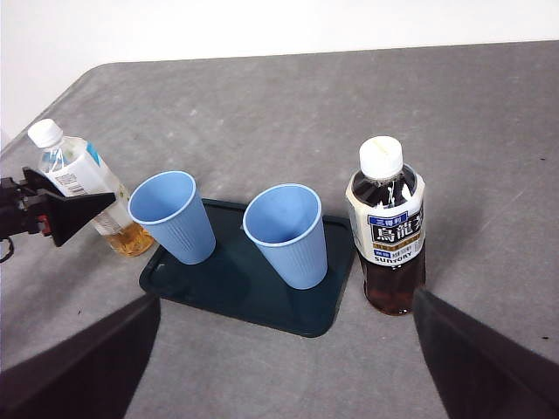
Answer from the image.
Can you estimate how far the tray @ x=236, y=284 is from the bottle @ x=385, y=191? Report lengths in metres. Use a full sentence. From the bottle @ x=385, y=191 to the tray @ x=236, y=284 it is 0.255 m.
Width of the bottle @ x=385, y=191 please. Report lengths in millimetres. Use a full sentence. The real width of the bottle @ x=385, y=191 is roughly 57 mm.
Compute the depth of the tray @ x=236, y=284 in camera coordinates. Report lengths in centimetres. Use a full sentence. The tray @ x=236, y=284 sits 48.4 cm from the camera.
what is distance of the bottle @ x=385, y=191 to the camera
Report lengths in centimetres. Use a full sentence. Looking through the camera, the bottle @ x=385, y=191 is about 29.7 cm away.
